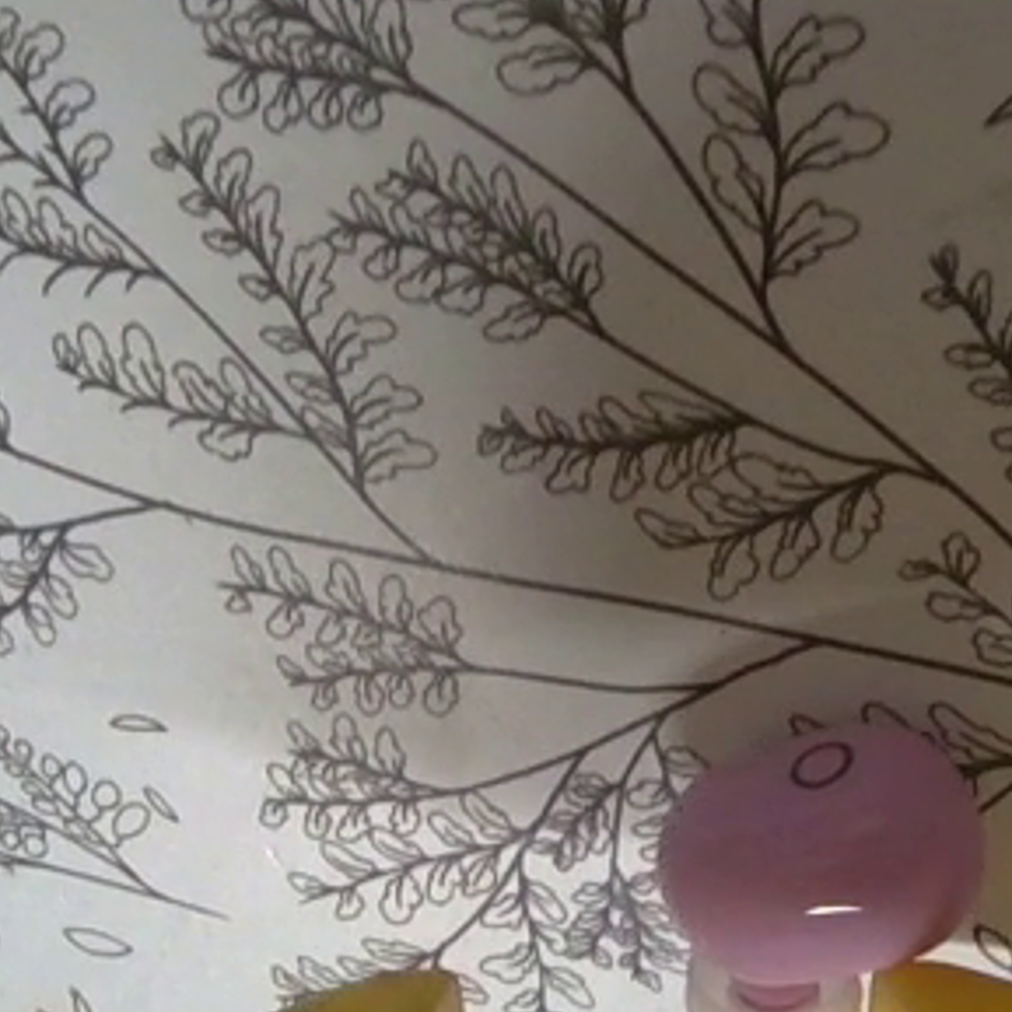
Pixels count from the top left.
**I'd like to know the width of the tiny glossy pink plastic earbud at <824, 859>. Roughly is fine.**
21 millimetres

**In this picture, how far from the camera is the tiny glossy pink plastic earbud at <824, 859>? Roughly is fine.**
88 millimetres

